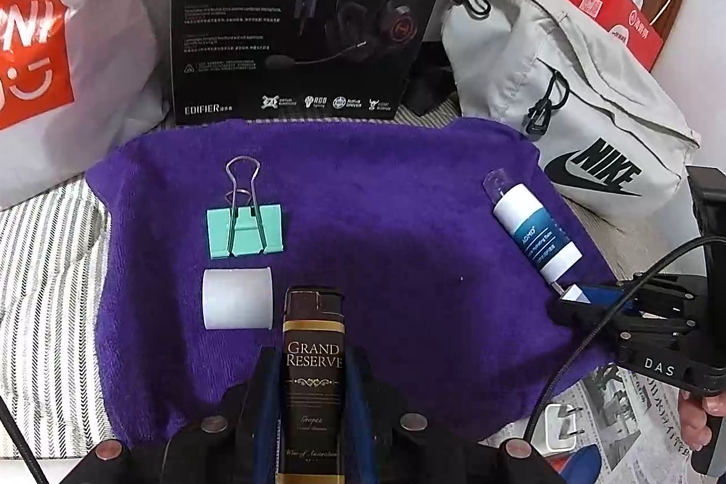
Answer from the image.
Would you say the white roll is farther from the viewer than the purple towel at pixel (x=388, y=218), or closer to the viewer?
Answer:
closer
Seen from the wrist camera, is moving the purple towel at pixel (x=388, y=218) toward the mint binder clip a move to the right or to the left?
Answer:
left
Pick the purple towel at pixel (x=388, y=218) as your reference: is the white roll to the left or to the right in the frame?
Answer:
left
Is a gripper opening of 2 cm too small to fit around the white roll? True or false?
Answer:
true
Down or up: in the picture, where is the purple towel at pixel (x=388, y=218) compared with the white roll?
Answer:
up
